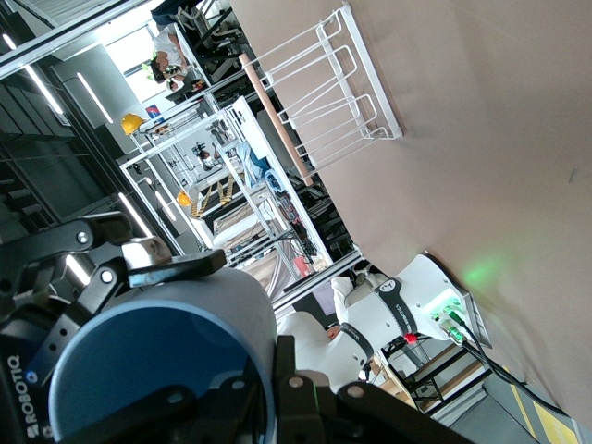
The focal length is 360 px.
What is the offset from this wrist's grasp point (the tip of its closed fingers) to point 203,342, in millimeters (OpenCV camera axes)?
(-44, 9, 40)

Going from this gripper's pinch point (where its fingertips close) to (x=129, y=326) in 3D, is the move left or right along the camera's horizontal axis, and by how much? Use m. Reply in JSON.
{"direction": "left", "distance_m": 0.067}

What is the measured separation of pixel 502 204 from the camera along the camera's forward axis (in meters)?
0.490

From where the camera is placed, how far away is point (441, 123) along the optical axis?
1.688 feet

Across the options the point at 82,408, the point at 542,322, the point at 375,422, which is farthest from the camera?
the point at 542,322

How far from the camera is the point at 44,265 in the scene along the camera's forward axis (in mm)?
204

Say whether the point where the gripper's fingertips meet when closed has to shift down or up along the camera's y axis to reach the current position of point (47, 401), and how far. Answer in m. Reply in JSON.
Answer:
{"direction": "down", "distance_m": 0.035}

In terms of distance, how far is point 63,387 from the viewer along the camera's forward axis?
129mm

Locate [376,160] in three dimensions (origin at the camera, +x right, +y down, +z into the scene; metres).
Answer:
(0.178, -0.145, 0.822)

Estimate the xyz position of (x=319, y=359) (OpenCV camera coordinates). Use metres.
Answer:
(0.048, 0.307, 0.805)

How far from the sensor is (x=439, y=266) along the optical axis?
81.4 centimetres

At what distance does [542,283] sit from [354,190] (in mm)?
662

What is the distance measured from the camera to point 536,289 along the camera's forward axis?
525 mm

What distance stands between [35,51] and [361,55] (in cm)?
112.8

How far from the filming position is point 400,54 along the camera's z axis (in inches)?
20.13

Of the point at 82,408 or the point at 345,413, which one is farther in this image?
the point at 82,408

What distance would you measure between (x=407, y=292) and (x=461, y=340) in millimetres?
178

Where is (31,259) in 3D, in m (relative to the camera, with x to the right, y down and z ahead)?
(-0.149, 0.020, 0.199)

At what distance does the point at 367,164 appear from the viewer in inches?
34.83

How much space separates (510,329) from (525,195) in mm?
356

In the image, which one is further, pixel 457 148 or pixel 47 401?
pixel 457 148

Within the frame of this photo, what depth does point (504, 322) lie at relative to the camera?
0.678m

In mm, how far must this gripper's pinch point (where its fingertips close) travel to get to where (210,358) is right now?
57

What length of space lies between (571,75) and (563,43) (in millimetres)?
28

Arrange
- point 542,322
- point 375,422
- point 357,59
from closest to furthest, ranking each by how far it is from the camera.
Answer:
point 375,422 < point 542,322 < point 357,59

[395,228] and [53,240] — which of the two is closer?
[53,240]

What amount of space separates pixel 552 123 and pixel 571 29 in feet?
0.294
